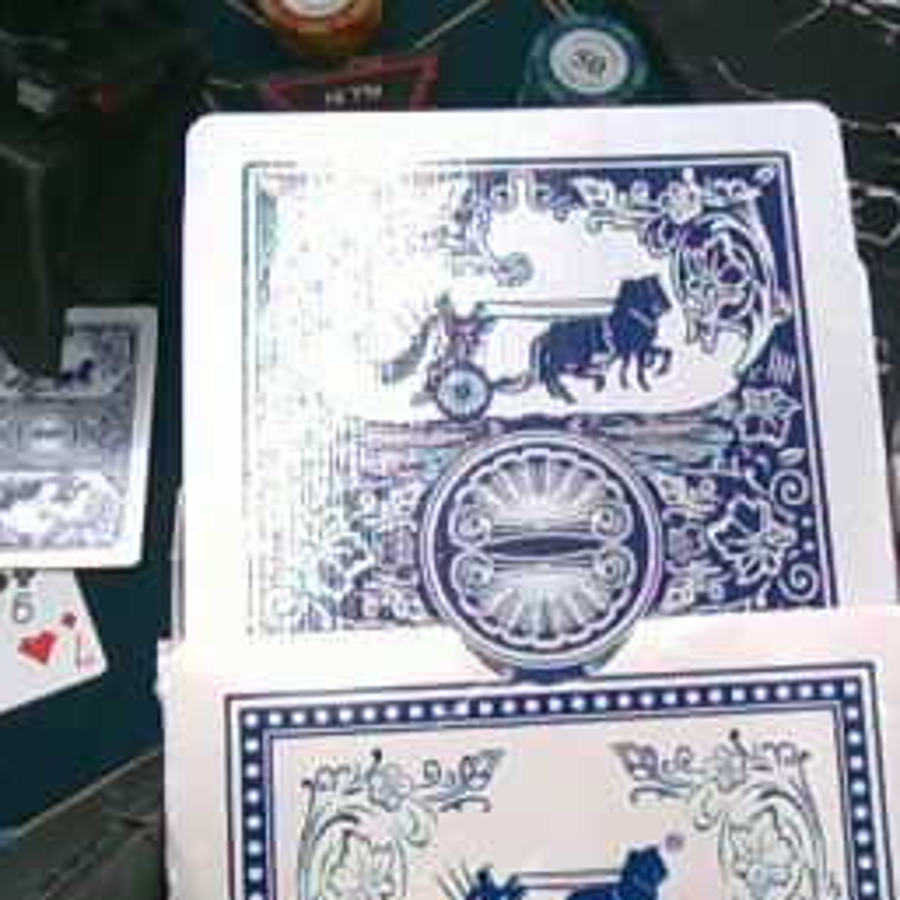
> Estimate how far from the lens the blue-backed card near column 530, row 376 is. (in centimetres)
12.5
> Test: the blue-backed card near column 530, row 376 width greater than 10 cm?
no
